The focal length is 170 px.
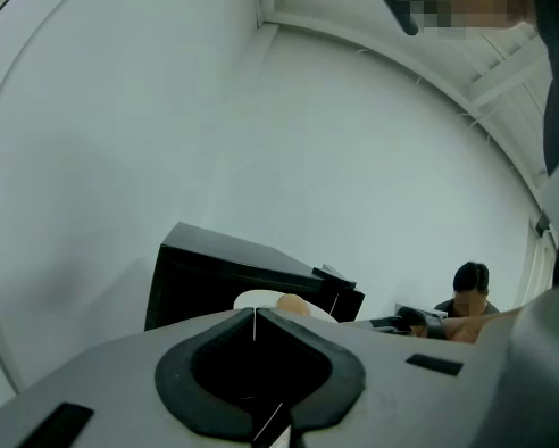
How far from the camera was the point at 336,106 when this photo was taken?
1036 millimetres

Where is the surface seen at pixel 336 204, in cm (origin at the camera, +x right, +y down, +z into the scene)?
(35.7, -12.2, 105.5)

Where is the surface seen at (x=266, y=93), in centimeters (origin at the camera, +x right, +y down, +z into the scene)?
(-6.3, -86.9, 98.4)

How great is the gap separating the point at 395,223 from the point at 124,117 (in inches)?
60.16

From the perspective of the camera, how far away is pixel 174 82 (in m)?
0.494

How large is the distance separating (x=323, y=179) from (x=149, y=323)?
1055 millimetres

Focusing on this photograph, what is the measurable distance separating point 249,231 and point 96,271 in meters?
0.773

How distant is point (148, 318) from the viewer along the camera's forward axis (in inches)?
7.78

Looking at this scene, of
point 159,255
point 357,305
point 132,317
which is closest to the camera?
point 159,255

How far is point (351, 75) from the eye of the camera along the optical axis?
3.423ft

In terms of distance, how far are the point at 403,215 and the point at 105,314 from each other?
1767 mm

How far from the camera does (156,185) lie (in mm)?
612

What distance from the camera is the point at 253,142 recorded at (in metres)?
0.985

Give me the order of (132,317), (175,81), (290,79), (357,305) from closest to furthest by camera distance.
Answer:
(357,305) < (175,81) < (132,317) < (290,79)

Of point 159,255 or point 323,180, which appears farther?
point 323,180

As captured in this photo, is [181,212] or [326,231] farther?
[326,231]

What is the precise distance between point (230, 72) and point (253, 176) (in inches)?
29.35

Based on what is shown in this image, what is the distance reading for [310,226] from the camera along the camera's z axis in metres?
1.042

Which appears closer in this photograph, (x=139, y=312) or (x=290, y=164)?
(x=139, y=312)

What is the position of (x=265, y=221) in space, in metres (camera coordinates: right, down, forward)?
(-0.083, -0.017, 1.010)

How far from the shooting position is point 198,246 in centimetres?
27.8

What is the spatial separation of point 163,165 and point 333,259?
1071 millimetres

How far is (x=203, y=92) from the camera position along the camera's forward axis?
711 mm
